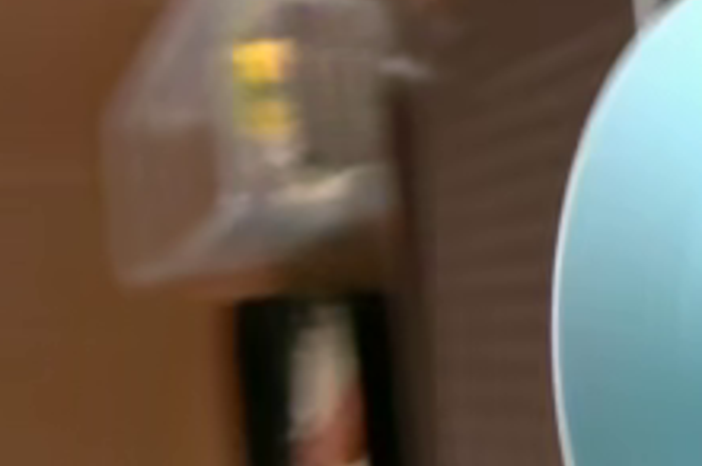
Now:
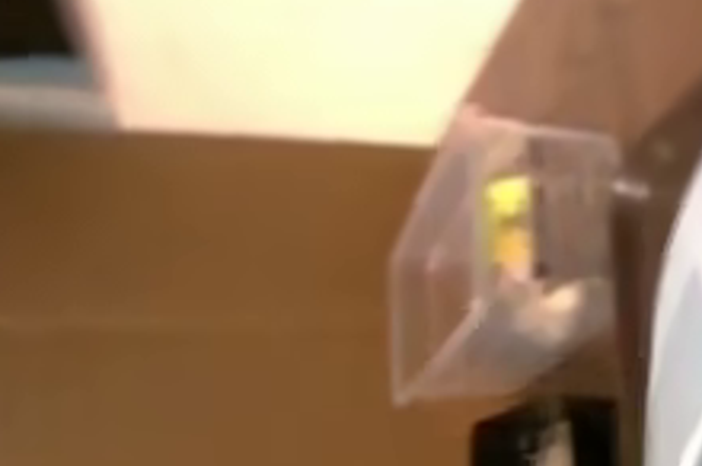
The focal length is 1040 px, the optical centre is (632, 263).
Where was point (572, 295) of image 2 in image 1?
[345, 181]
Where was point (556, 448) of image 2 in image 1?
[321, 334]
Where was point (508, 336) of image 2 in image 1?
[266, 218]
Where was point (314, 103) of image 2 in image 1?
out of view
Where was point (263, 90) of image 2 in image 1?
out of view
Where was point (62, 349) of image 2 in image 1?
out of view
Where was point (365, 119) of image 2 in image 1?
out of view
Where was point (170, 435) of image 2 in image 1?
out of view
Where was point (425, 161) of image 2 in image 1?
out of view
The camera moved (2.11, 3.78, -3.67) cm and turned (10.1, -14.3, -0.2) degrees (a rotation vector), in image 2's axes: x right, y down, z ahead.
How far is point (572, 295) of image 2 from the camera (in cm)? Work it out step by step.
Same point in image 1: (345, 181)
Lens distortion: small
Without the rotation = (345, 181) rotated by (-10.1, 14.3, 0.2) degrees = (612, 365)
Parallax in y = 365 − 295 = 70 px
Pixels from centre = 365 − 263 = 102 px
Depth = (focal length × move down − pixels from centre × move ahead) ÷ parallax = (1040 × 3.78 − 102 × (-3.67)) ÷ 70 = (3931.2 − (-374.34)) ÷ 70 = 4305.54 ÷ 70 = 61.5 cm
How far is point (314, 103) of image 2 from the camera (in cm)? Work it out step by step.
Same point in image 1: out of view, so can't triangulate
Depth by eye ≈ 109.4 cm
